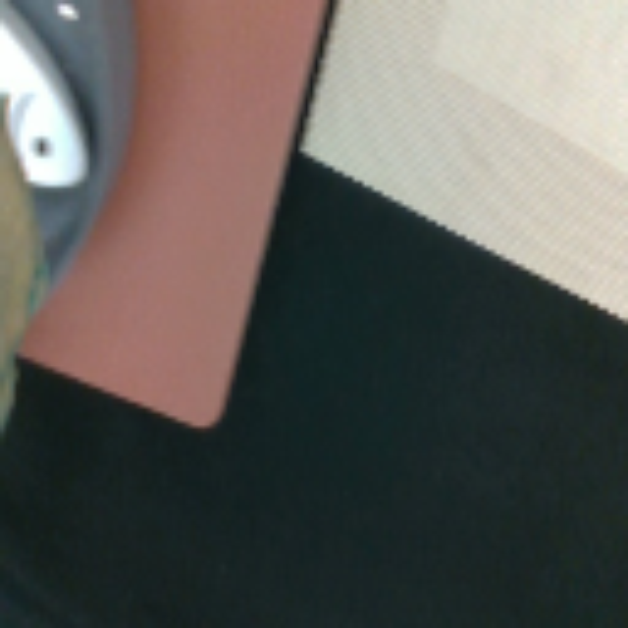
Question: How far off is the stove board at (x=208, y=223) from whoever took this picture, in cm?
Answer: 22

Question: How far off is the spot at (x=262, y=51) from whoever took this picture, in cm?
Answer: 20

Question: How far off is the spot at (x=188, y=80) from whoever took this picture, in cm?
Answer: 20

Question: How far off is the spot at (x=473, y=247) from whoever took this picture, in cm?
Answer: 28

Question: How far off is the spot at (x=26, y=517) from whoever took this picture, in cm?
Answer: 31

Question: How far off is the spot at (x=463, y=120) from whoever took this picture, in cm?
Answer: 26

